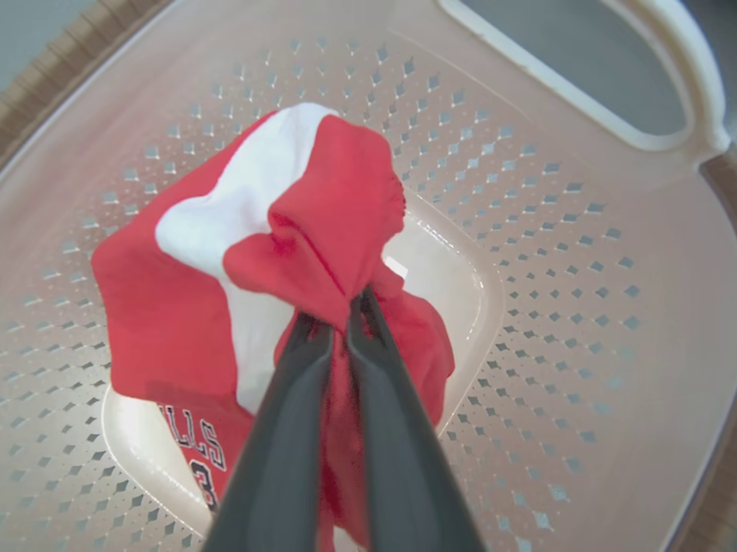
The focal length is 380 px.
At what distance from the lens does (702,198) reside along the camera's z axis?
4.62 inches

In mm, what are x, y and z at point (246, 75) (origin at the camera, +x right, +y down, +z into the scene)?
(-52, -85, 153)

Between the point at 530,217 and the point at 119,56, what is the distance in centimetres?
17.5

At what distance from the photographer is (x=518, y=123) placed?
0.469ft

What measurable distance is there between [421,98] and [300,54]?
54mm

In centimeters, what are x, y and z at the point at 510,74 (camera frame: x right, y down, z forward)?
(4.9, -6.9, 12.8)

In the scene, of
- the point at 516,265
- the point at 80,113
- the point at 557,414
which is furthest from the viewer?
the point at 516,265

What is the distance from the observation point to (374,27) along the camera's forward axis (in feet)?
0.45

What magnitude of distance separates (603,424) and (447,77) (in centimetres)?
14.5

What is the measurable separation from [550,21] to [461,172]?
209 mm

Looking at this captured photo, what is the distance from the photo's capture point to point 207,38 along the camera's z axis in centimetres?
13.0

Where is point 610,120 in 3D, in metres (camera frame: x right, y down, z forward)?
(0.078, -0.051, 0.122)

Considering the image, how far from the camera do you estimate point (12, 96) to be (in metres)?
0.10

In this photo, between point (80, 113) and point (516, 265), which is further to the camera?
point (516, 265)

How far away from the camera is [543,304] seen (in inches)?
7.66

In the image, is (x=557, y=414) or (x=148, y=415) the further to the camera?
(x=148, y=415)

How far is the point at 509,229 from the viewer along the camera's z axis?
194 millimetres

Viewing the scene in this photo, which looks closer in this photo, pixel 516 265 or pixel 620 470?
pixel 620 470

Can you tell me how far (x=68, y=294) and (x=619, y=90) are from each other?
0.39 metres

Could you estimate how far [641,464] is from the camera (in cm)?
12.5

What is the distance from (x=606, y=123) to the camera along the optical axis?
0.12 metres

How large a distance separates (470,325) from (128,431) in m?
0.23

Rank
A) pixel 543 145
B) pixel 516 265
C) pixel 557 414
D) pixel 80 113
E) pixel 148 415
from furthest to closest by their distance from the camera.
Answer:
1. pixel 148 415
2. pixel 516 265
3. pixel 557 414
4. pixel 543 145
5. pixel 80 113
